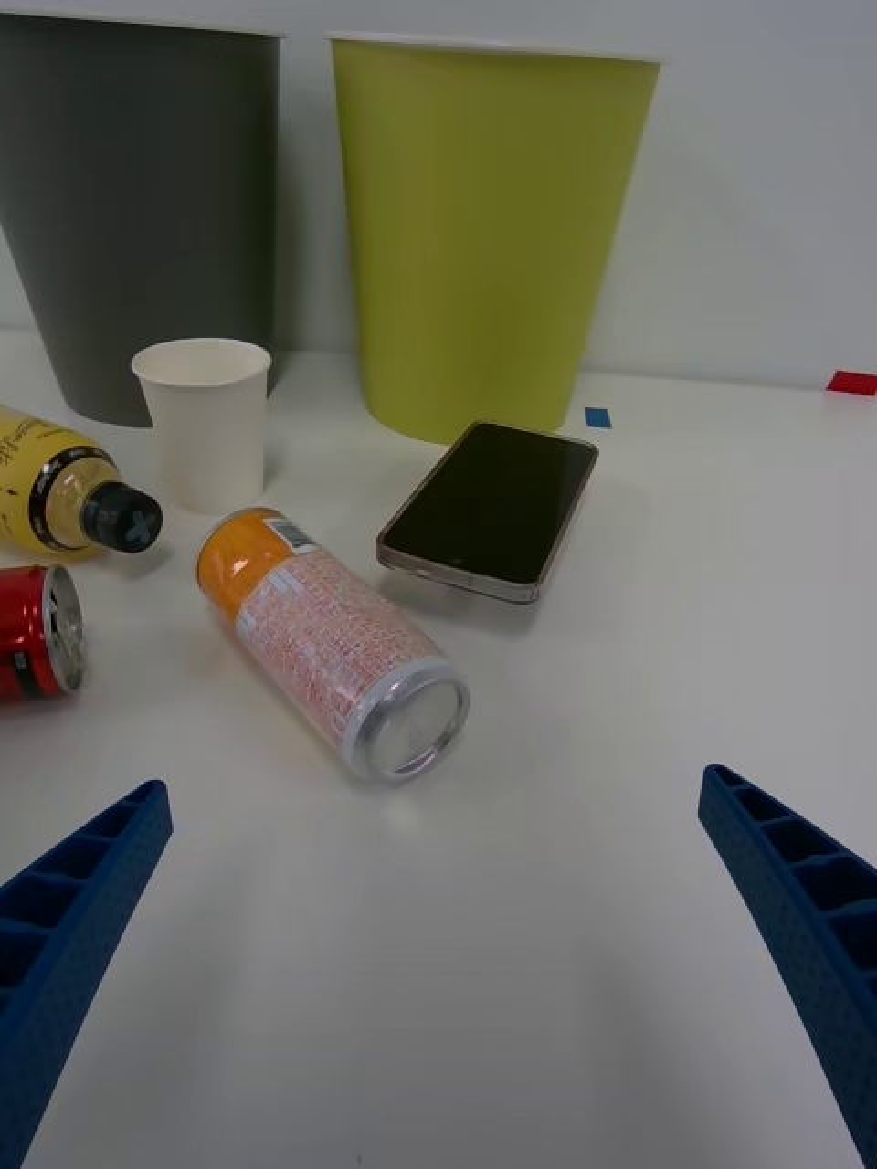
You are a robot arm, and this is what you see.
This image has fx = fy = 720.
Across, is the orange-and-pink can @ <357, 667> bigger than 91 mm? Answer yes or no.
No
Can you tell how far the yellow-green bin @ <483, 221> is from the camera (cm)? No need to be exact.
About 41 cm
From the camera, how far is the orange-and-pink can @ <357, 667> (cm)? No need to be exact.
About 25 cm
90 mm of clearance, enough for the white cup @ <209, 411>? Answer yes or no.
Yes
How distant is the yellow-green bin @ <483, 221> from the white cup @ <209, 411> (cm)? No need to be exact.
About 19 cm
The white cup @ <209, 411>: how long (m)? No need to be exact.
About 0.10 m
